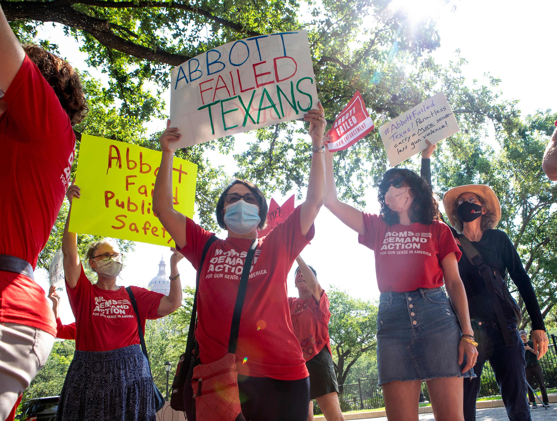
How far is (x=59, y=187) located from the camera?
167 centimetres

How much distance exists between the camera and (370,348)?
37.0 meters

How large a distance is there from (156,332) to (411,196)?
186 feet

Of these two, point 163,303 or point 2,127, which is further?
point 163,303

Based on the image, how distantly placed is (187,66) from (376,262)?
223cm

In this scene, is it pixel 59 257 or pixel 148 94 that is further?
pixel 148 94

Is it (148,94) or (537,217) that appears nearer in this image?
(148,94)

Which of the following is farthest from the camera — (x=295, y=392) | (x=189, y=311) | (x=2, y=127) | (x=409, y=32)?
(x=189, y=311)

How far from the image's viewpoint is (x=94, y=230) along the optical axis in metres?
3.77

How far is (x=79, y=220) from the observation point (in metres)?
3.74

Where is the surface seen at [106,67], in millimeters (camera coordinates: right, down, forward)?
(-4273, -3561, 9938)

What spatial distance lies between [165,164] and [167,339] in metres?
47.3

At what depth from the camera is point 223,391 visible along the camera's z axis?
6.23 feet

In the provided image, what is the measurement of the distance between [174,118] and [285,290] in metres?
1.70

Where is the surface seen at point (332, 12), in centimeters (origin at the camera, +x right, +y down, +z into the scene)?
(107, -390, 788)

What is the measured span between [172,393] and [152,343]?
1914 inches

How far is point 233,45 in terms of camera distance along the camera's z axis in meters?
3.29

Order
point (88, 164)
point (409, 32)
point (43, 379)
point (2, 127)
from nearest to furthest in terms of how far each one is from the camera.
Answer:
point (2, 127), point (88, 164), point (409, 32), point (43, 379)

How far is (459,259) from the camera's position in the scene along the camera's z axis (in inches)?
118

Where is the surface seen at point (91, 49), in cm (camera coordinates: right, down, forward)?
(-456, -393, 974)

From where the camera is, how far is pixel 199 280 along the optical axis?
97.7 inches

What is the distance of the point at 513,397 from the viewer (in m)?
2.97

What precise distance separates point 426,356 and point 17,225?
7.55ft
